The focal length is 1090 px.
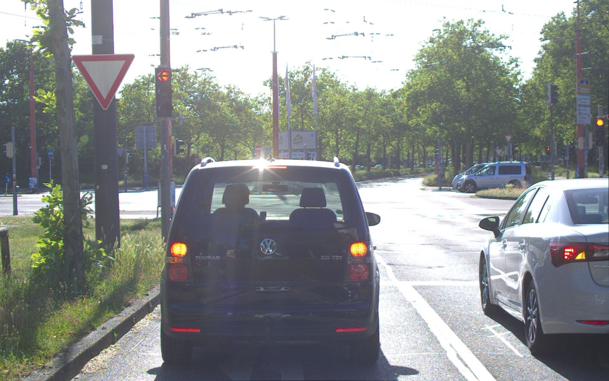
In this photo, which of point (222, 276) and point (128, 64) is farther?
point (128, 64)

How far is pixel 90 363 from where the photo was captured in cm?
832

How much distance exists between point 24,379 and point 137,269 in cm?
645

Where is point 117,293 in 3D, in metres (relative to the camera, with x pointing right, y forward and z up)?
(-2.07, 12.18, -1.19)

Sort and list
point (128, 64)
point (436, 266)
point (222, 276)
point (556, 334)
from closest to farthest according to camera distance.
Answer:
point (222, 276) < point (556, 334) < point (128, 64) < point (436, 266)

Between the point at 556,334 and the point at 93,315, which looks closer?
the point at 556,334

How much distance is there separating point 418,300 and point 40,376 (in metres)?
6.27

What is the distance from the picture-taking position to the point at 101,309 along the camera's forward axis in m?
10.5

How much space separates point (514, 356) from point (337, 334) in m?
1.91

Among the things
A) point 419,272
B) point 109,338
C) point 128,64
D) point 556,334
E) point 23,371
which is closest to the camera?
point 23,371

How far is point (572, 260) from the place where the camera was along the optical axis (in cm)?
821

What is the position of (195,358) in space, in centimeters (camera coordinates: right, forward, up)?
(-84, 848, -133)

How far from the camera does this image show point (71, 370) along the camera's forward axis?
7711mm

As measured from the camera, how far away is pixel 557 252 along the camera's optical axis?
854 cm

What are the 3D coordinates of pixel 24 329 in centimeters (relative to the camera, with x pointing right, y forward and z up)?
(-224, 875, -114)

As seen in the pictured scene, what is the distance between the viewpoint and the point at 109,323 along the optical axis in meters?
10.0

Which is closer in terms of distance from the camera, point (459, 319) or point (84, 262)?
point (459, 319)

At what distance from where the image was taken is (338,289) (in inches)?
317

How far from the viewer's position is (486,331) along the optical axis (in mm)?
10535

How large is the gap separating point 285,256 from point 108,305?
11.8 ft

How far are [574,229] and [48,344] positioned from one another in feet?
13.9

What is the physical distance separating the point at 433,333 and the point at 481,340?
0.63 m

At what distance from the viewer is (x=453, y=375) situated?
8.18 m
